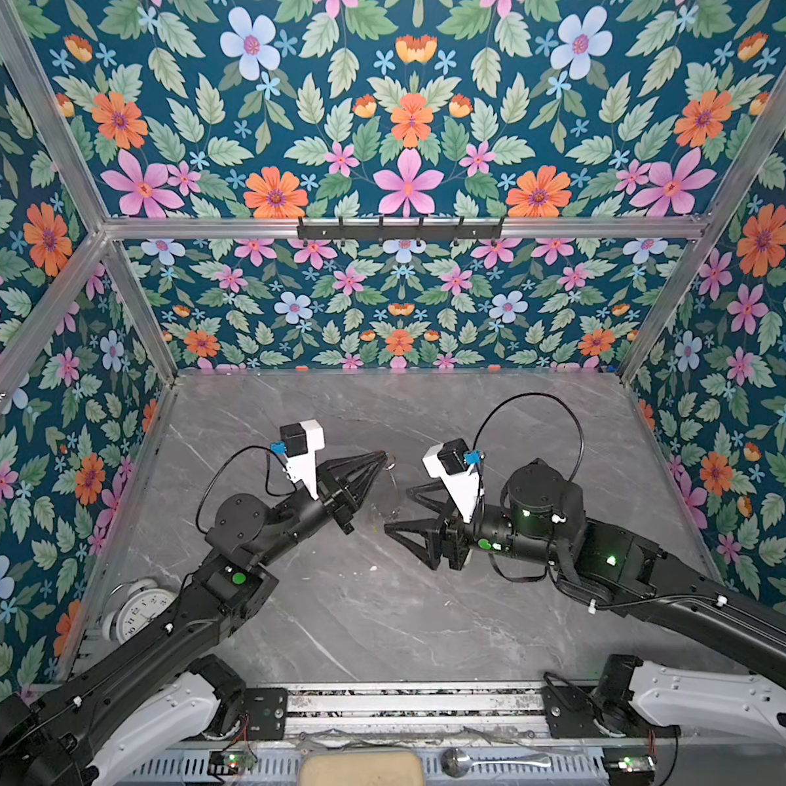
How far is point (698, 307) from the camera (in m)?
1.009
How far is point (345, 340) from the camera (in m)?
1.195
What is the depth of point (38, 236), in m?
0.807
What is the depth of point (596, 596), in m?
0.480
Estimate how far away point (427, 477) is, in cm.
56.0
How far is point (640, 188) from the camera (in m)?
0.903
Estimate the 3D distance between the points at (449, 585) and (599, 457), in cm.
46.4
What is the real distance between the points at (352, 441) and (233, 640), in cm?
46.8
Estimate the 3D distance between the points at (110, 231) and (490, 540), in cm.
91.6
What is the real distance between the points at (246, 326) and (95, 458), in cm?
43.8
